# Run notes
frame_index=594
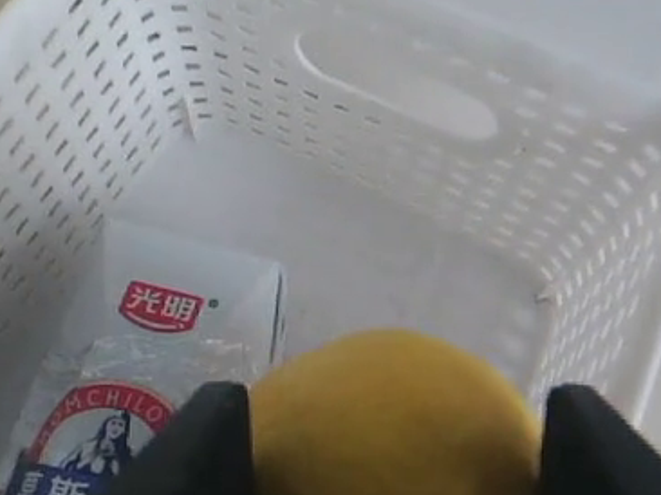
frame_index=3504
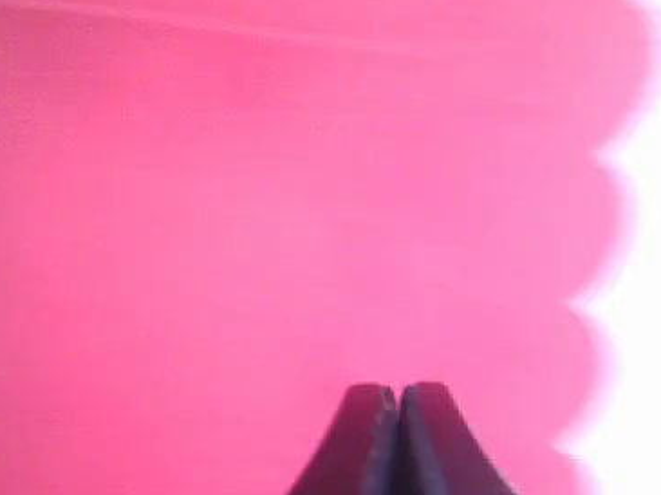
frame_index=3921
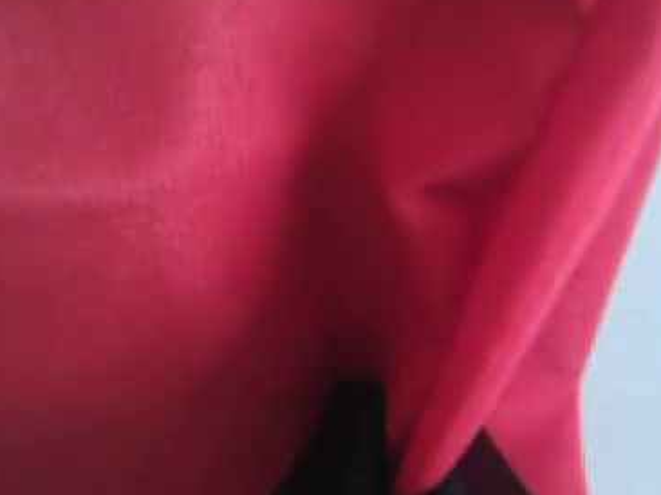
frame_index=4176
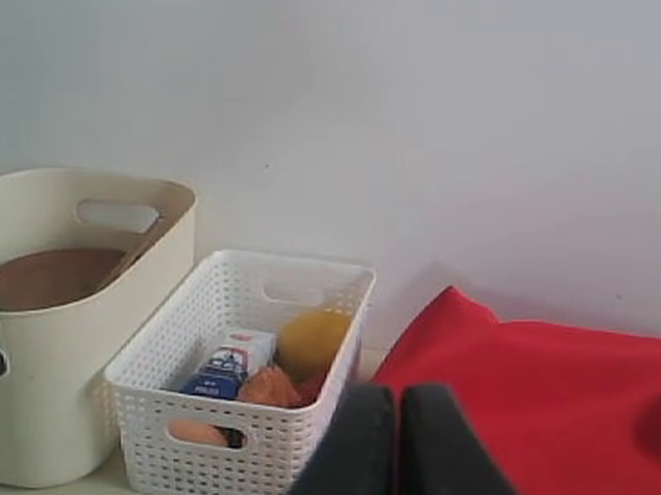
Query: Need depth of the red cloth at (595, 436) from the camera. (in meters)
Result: About 0.660 m.
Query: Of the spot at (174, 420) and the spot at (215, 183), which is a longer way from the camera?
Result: The spot at (215, 183).
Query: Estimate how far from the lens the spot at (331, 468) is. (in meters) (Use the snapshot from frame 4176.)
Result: About 0.093 m.
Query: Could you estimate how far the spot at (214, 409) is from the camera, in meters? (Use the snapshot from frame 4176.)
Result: About 0.577 m.
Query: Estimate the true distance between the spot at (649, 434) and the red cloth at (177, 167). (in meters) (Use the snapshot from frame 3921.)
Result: About 0.088 m.
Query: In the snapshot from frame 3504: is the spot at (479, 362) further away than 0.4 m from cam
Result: No.
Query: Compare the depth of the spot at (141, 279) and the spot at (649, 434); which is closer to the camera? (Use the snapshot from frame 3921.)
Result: The spot at (141, 279).
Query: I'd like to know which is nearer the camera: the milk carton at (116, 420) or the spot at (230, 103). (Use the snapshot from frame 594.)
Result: The milk carton at (116, 420).
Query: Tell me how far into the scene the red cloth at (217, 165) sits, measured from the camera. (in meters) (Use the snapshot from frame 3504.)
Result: About 0.186 m.
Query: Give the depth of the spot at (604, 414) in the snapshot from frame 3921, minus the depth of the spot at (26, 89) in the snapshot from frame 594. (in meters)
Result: -0.057 m.
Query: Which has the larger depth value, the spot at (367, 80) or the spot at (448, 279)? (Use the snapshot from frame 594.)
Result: The spot at (448, 279).
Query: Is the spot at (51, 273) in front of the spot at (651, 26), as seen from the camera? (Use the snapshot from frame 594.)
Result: No.
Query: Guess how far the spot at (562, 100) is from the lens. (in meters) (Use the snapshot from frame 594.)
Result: About 0.188 m.
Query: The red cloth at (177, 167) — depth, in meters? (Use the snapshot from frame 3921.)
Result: About 0.101 m.
